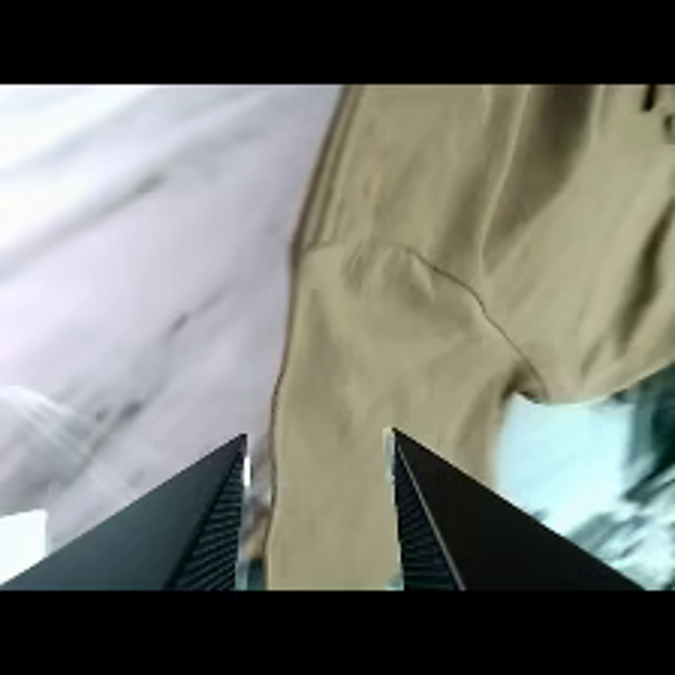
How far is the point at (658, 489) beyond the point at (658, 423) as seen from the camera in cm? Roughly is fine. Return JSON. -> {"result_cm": 14}
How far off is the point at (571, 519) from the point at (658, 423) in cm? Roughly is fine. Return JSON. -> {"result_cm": 19}
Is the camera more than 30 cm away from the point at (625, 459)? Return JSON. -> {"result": true}
